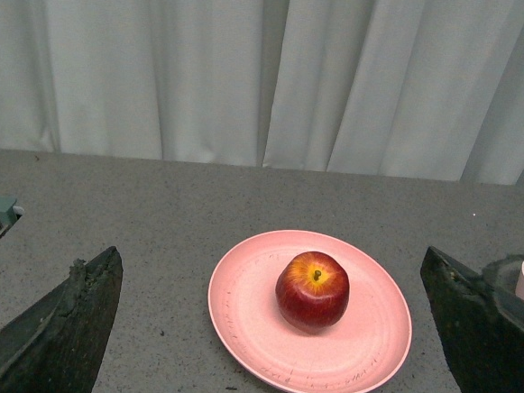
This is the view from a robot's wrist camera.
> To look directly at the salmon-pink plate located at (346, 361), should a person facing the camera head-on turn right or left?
left
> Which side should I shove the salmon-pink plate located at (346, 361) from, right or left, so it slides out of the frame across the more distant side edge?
right
